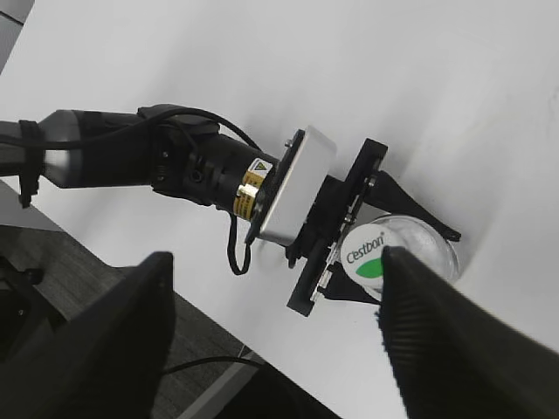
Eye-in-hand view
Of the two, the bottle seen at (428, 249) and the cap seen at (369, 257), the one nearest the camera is the cap.
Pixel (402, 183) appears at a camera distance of 390 mm.
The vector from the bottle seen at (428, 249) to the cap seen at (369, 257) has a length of 65 mm.
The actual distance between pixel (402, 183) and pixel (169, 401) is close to 1154 mm.
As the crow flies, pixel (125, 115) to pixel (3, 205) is 871 mm.
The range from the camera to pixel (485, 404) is 64 mm.
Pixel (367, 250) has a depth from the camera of 217 mm.
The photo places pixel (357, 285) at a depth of 312 mm.
